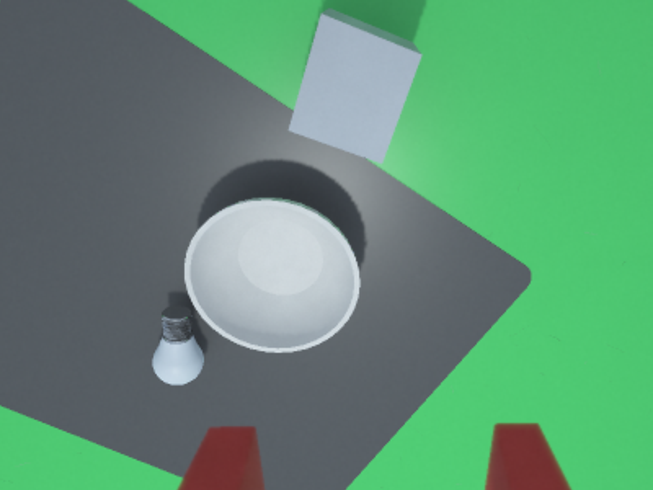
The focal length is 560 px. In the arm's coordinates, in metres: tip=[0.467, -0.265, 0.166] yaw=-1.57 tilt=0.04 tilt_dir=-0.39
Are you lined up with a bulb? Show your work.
Bulb: pixel (177, 348)
Where the gripper would land: (371, 148)
Gap right in the picture: about -0.116 m
Gap up in the picture: about -0.115 m
Picture right, in the arm's axes = (cos(yaw), sin(yaw)) = (cos(-1.57), sin(-1.57)) = (0.001, -1.000)
Picture up, in the arm's axes = (-sin(yaw), cos(yaw)) = (1.000, 0.001)
Move = gap right * picture right + gap up * picture up = -0.116 * (0.001, -1.000) + (-0.115) * (1.000, 0.001) = (-0.115, 0.116) m
Goal = tip + move = (0.467, -0.265) + (-0.115, 0.116) = (0.352, -0.149) m
Length of the move = sqrt((-0.115)^2 + 0.116^2) = 0.163 m
Lined up (within 0.02 m)? 0.163 >= 0.02, so no
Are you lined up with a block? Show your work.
Block: pixel (355, 85)
Where the gripper would land: (371, 148)
Gap right in the picture: about -0.007 m
Gap up in the picture: about 0.042 m
Picture right, in the arm's axes = (cos(yaw), sin(yaw)) = (cos(-1.57), sin(-1.57)) = (0.001, -1.000)
Picture up, in the arm's axes = (-sin(yaw), cos(yaw)) = (1.000, 0.001)
Move = gap right * picture right + gap up * picture up = -0.007 * (0.001, -1.000) + 0.042 * (1.000, 0.001) = (0.042, 0.007) m
Goal = tip + move = (0.467, -0.265) + (0.042, 0.007) = (0.509, -0.258) m
Length of the move = sqrt(0.042^2 + 0.007^2) = 0.043 m
Lined up (within 0.02 m)? 0.043 >= 0.02, so no
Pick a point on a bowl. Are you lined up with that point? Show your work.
Bowl: pixel (271, 275)
Where the gripper would land: (371, 148)
Gap right in the picture: about -0.060 m
Gap up in the picture: about -0.076 m
Picture right, in the arm's axes = (cos(yaw), sin(yaw)) = (cos(-1.57), sin(-1.57)) = (0.001, -1.000)
Picture up, in the arm's axes = (-sin(yaw), cos(yaw)) = (1.000, 0.001)
Move = gap right * picture right + gap up * picture up = -0.060 * (0.001, -1.000) + (-0.076) * (1.000, 0.001) = (-0.076, 0.060) m
Goal = tip + move = (0.467, -0.265) + (-0.076, 0.060) = (0.391, -0.205) m
Length of the move = sqrt((-0.076)^2 + 0.060^2) = 0.097 m
Lined up (within 0.02 m)? 0.097 >= 0.02, so no
